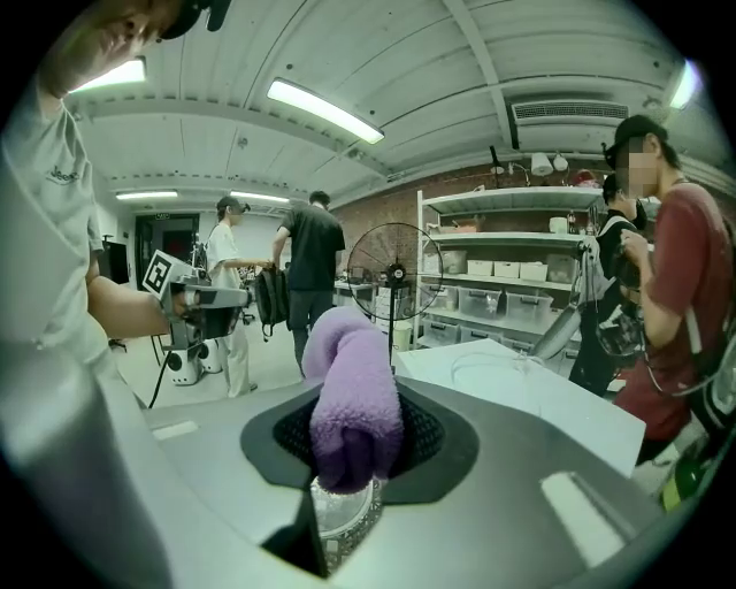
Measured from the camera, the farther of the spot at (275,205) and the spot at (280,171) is the spot at (275,205).
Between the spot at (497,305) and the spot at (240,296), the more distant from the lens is the spot at (497,305).
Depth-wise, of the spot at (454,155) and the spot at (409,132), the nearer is the spot at (409,132).
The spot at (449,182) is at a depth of 211 cm.
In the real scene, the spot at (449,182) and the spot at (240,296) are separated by 279 cm, point to point.
